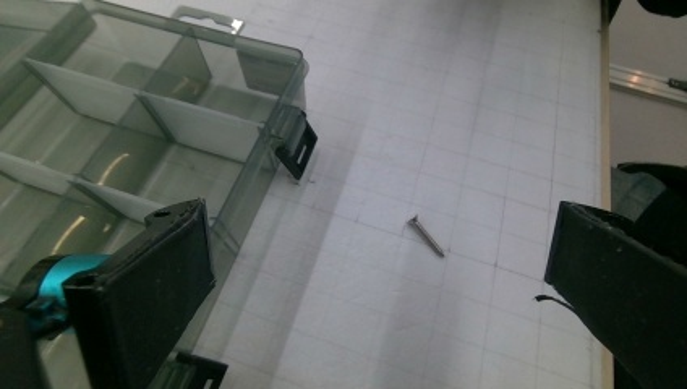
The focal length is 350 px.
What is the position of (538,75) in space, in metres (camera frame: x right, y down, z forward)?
(0.129, -0.079, 0.231)

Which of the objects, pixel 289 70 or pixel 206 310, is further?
pixel 289 70

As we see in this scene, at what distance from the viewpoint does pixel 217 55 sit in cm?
19.4

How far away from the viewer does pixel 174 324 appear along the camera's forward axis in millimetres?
72

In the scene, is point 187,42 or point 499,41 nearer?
point 187,42

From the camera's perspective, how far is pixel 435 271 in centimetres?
17.2

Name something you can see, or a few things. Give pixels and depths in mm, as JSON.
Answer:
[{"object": "black latch", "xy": [297, 149], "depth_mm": 183}]

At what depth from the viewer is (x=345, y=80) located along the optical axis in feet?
0.735

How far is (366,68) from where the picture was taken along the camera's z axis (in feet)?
0.751

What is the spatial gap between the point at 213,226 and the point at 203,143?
0.070 metres

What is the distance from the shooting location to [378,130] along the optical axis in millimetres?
207

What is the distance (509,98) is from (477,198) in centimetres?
7.8

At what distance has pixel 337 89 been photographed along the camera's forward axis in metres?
0.220

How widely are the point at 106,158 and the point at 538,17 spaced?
292 mm

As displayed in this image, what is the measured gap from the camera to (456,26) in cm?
24.9

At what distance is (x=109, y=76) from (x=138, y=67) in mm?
18

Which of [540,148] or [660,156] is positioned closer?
[540,148]

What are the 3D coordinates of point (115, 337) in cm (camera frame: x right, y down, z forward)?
(-3.6, 2.3, 5.5)
